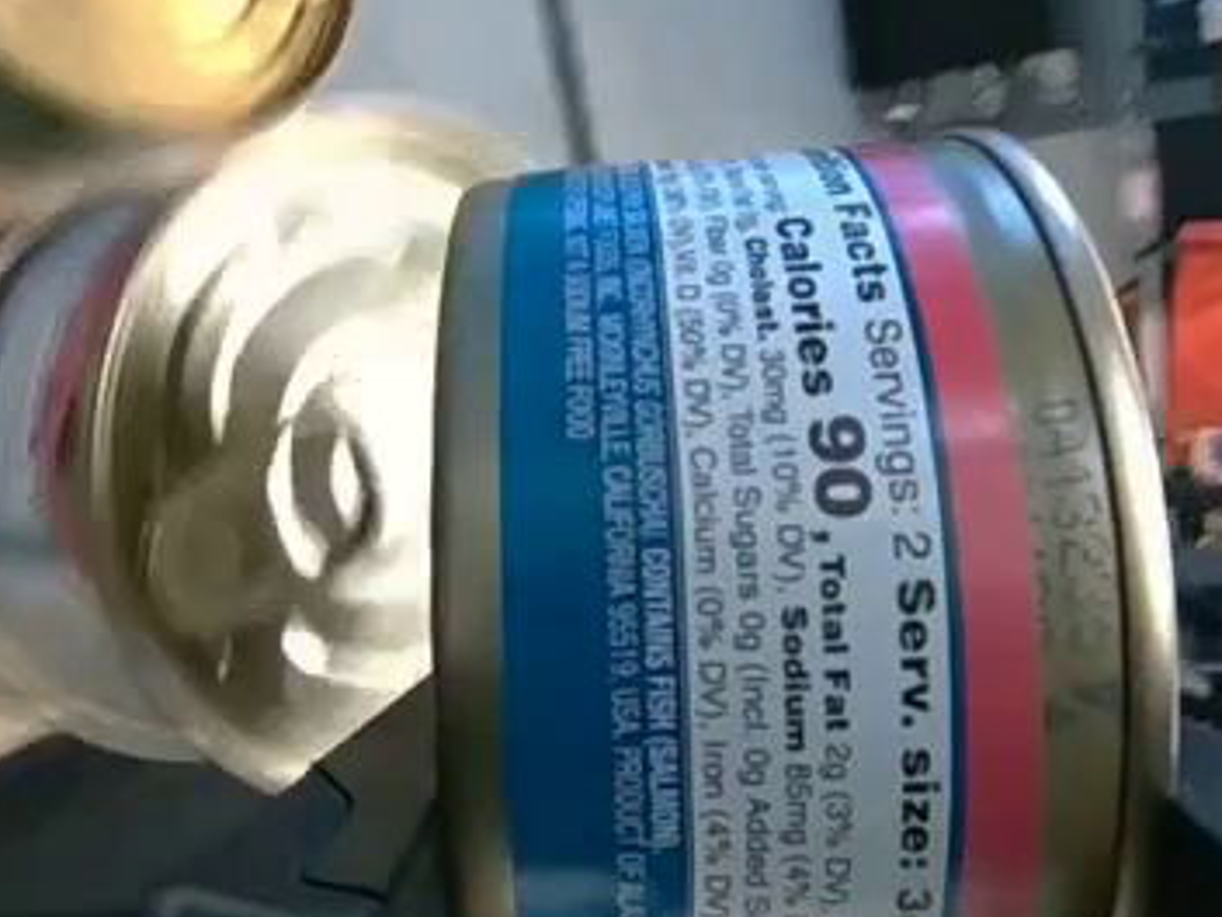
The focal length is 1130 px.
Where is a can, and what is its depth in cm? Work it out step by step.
Location: (803, 543)
Edges: (435, 607), (1168, 607)
Size in pixels = 1168 - 435 = 733 px
Physical size ≈ 4.3 cm
Distance from the camera = focal length * physical size / size in pixels = 1130 * 4.3 / 733 = 6.6 cm
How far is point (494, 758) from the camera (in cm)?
6.4
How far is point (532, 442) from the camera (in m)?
0.068
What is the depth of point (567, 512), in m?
0.066
